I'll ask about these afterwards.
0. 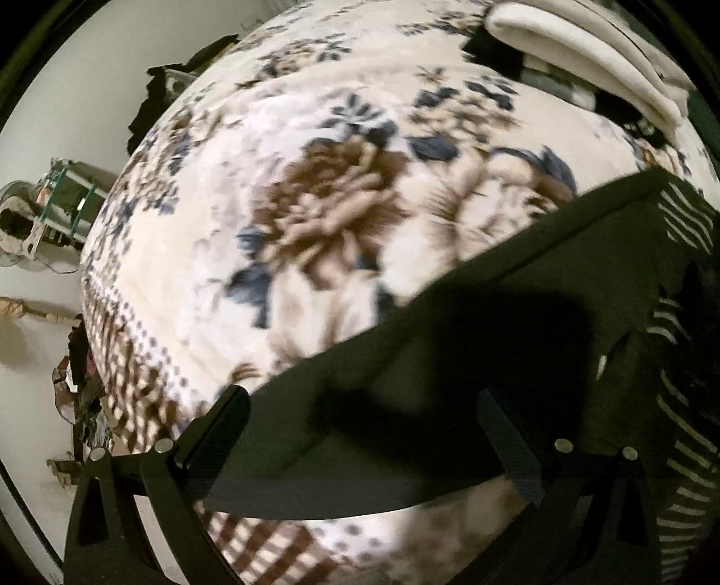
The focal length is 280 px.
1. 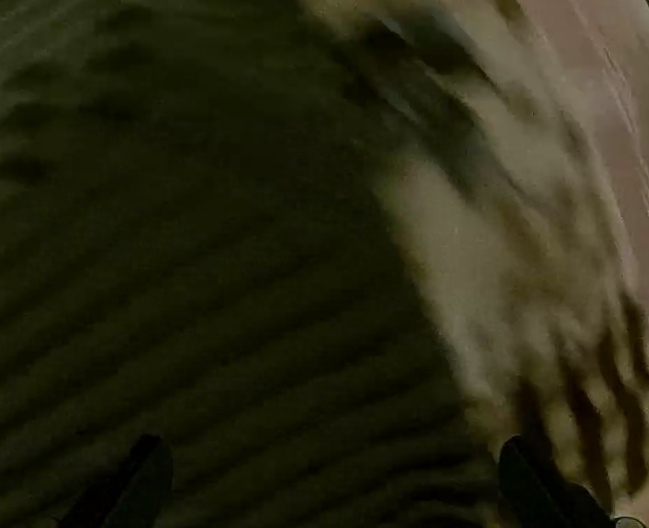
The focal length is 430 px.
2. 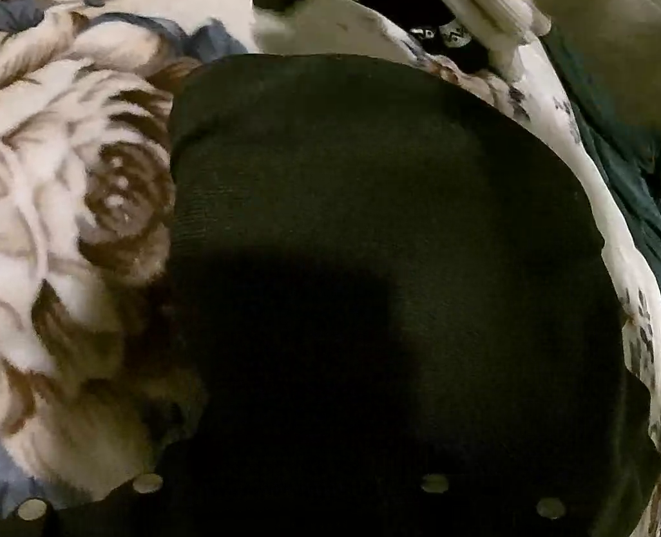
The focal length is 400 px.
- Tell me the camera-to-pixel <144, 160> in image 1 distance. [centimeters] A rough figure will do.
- 14 centimetres, roughly.
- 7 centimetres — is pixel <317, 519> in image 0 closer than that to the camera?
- no
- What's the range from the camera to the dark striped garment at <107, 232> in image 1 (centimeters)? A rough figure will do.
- The depth is 14 centimetres.
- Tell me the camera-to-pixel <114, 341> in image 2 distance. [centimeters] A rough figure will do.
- 11 centimetres from the camera.
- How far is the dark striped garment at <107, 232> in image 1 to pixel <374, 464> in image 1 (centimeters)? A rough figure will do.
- Straight line: 13 centimetres.
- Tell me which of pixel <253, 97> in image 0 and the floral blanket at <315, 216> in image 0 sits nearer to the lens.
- The floral blanket at <315, 216> in image 0 is closest.
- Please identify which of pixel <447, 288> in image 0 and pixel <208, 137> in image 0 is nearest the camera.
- Closer: pixel <447, 288> in image 0
